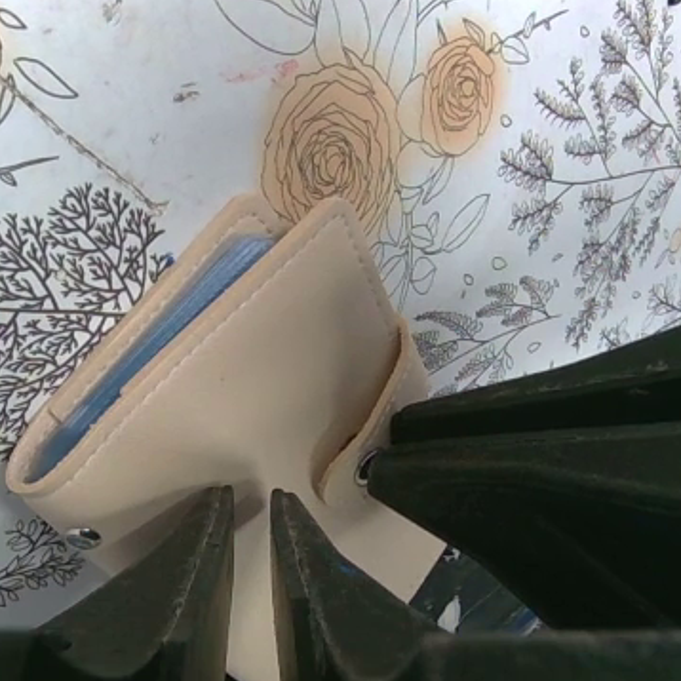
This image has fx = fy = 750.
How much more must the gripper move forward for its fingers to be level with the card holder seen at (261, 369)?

approximately 17 mm

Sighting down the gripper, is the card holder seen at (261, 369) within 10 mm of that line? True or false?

false

